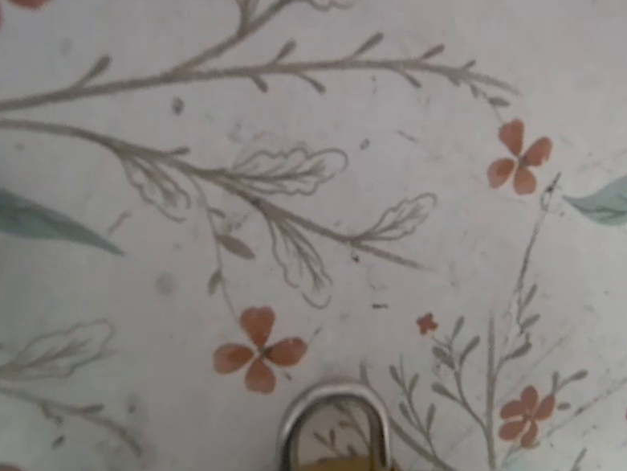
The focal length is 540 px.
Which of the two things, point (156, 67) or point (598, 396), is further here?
point (598, 396)

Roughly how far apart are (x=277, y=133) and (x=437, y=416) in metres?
0.059

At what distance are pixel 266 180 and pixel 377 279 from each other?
25 millimetres

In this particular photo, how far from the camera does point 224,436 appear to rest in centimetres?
9.3

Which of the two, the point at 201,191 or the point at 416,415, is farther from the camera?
the point at 416,415

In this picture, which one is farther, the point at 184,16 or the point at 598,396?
the point at 598,396

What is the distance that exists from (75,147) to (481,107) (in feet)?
0.208

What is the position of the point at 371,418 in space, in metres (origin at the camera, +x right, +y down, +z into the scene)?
(0.011, 0.031, 0.099)

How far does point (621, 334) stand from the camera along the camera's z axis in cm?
11.0

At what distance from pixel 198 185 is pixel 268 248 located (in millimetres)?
14

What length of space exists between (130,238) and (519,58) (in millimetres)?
69

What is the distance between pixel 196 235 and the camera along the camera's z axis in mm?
83

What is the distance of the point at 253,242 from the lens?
0.281ft

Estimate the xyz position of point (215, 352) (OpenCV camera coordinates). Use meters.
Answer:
(-0.016, 0.018, 0.089)

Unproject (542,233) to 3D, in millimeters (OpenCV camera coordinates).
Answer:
(43, 0, 99)

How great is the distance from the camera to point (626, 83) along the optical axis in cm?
9.6

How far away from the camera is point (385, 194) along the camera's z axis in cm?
9.0

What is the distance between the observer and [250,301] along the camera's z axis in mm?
88

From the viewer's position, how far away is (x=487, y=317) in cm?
10.1

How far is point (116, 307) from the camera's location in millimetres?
83

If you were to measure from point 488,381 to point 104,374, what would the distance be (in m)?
0.070
